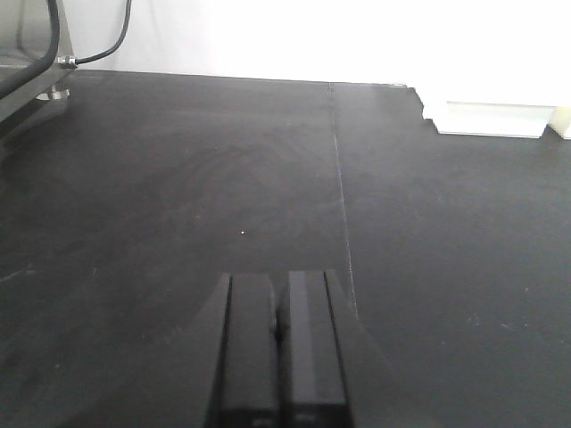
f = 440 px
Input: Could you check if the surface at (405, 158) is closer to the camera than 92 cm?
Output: Yes
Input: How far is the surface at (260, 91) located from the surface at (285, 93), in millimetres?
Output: 41
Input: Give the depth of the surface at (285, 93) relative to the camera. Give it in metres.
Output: 0.708
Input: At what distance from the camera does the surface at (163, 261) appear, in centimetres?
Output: 35.7
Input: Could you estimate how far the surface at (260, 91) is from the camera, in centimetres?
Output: 71.4
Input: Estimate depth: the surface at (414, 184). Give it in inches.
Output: 18.6
